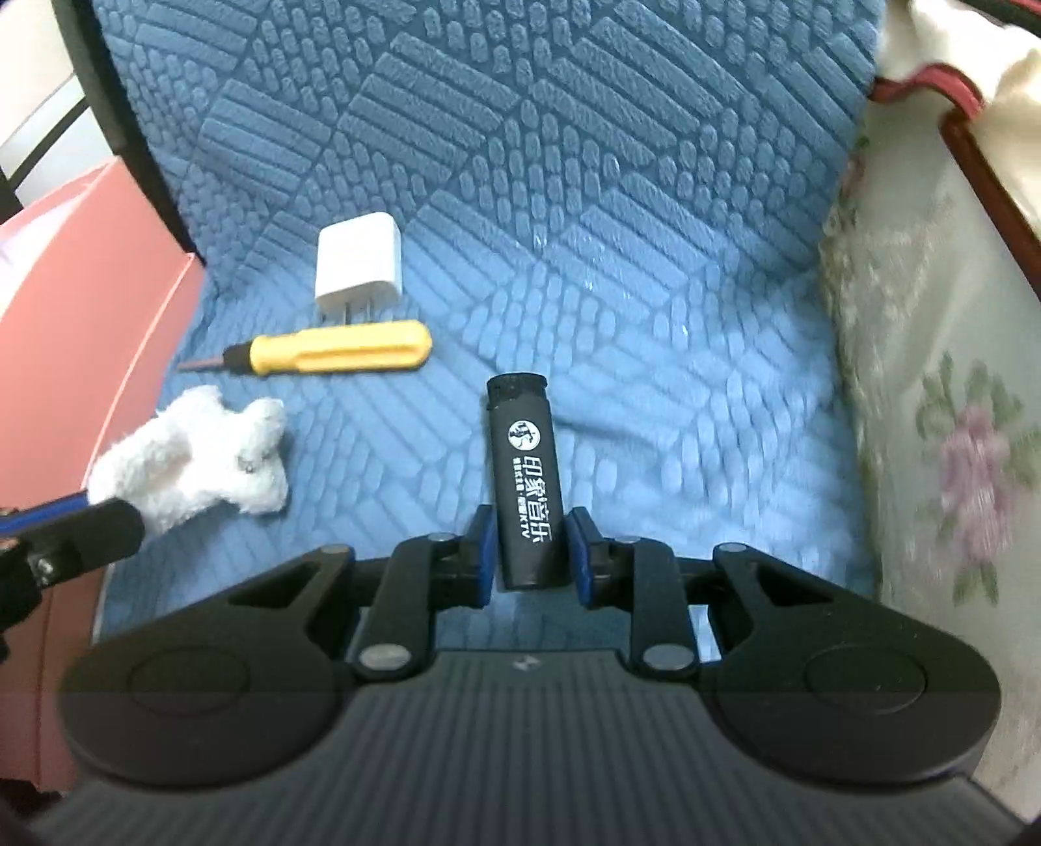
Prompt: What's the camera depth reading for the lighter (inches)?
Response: 6 inches.

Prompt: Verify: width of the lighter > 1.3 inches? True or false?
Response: False.

